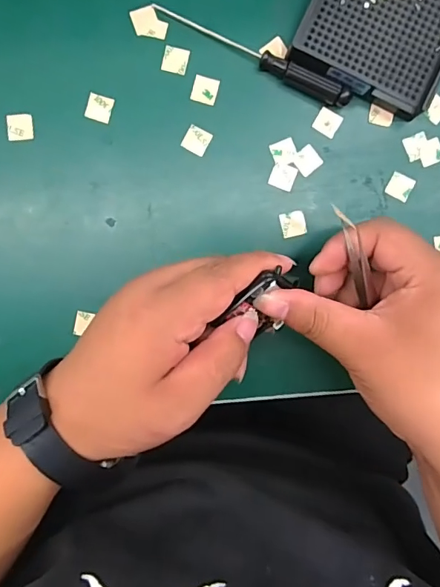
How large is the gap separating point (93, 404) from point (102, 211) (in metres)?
0.122

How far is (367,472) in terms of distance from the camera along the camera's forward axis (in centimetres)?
36.3

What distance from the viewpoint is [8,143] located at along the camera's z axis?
28.0 centimetres

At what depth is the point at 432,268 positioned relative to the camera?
0.220 metres

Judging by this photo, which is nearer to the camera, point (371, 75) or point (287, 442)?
point (371, 75)

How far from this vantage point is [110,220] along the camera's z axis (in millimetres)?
288

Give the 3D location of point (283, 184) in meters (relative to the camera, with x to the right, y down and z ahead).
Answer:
(0.041, -0.070, 0.285)

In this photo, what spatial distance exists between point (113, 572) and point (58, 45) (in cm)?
29.6

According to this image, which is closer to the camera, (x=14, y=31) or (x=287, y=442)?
(x=14, y=31)

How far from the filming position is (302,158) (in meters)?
0.283

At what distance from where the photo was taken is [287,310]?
24.6 cm

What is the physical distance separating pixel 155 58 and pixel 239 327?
0.175 m

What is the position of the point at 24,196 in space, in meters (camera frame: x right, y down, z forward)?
(-0.123, -0.062, 0.285)

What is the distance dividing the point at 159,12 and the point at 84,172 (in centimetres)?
11.0

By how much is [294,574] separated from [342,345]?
12.5cm

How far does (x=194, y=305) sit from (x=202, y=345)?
27mm

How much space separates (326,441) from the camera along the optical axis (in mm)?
377

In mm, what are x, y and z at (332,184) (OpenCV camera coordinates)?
(72, -70, 286)

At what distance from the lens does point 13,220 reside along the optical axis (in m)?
0.286

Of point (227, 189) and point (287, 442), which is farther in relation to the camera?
point (287, 442)

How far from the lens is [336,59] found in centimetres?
26.2
